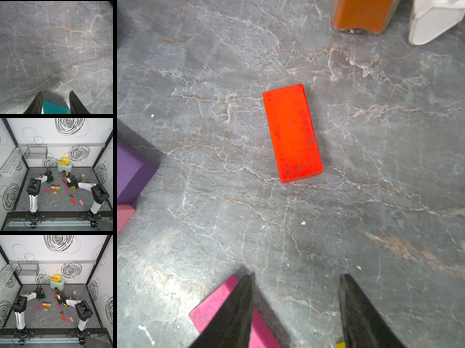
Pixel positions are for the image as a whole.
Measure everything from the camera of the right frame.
1. With depth held fixed, what translation aligns the gripper with the red brick @ column 291, row 132? I need it in centimeters.
0.4 centimetres left, then 5.2 centimetres up
2. How far forward of the tool tip is the red brick @ column 291, row 132, along the tool axis? I need it in centimeters.
6.7 centimetres
